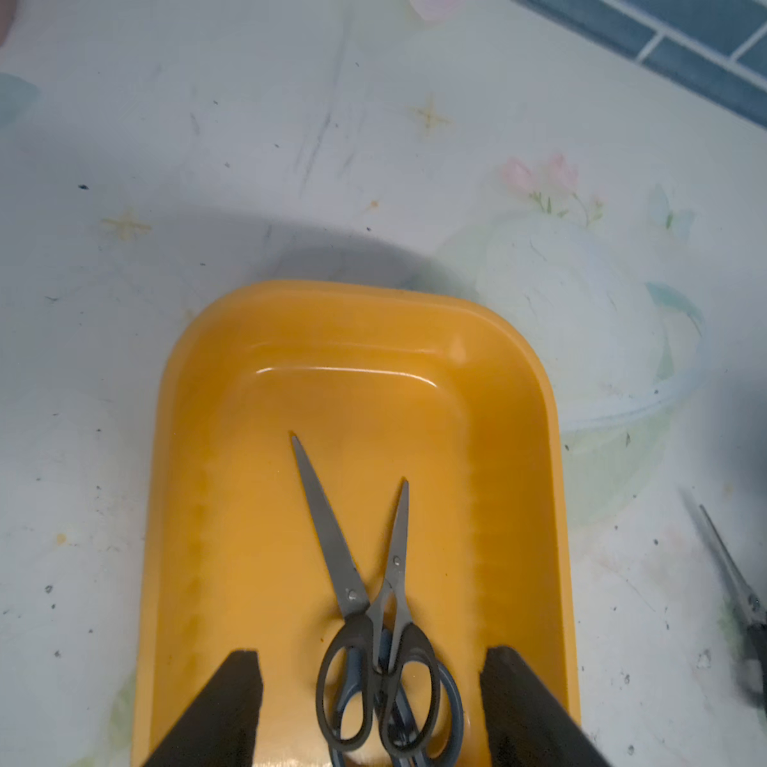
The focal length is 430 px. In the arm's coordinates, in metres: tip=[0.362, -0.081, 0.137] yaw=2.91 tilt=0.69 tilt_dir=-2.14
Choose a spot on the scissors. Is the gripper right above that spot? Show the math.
Scissors: at (381, 648)
Where the gripper would land: (307, 556)
Error right in the picture ≈ 0.034 m
Error up in the picture ≈ -0.039 m
Picture right, in the arm's axes = (cos(yaw), sin(yaw)) = (cos(2.91), sin(2.91)) = (-0.973, 0.230)
Picture up, in the arm's axes = (-sin(yaw), cos(yaw)) = (-0.230, -0.973)
Move = error right × picture right + error up × picture up = 0.034 × (-0.973, 0.230) + (-0.039) × (-0.230, -0.973) = (-0.024, 0.046) m
New position = tip + move = (0.362, -0.081) + (-0.024, 0.046) = (0.338, -0.035) m
Length of the move = √((-0.024)² + 0.046²) = 0.052 m
Lined up (within 0.02 m)? 0.052 ≥ 0.02, so no
